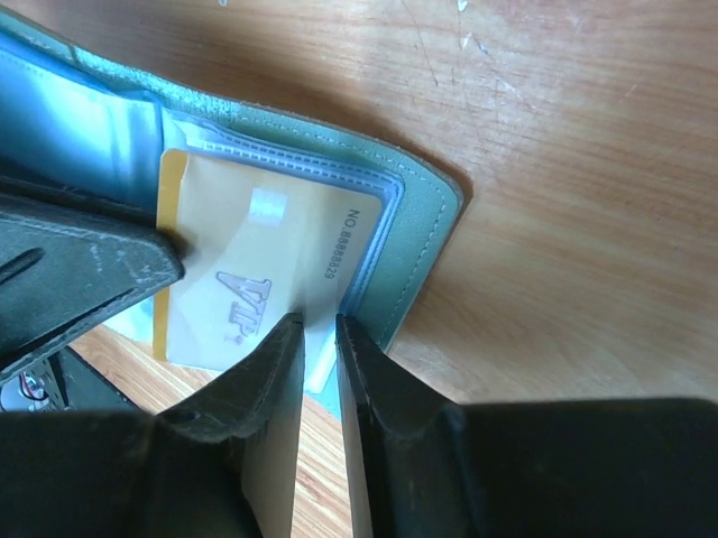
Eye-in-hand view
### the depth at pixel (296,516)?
Roughly 238 mm from the viewpoint.

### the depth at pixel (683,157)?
Roughly 85 mm from the viewpoint.

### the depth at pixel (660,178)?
Roughly 88 mm from the viewpoint.

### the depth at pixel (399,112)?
Roughly 112 mm from the viewpoint.

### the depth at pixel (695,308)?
Roughly 94 mm from the viewpoint.

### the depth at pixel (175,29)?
Roughly 142 mm from the viewpoint.

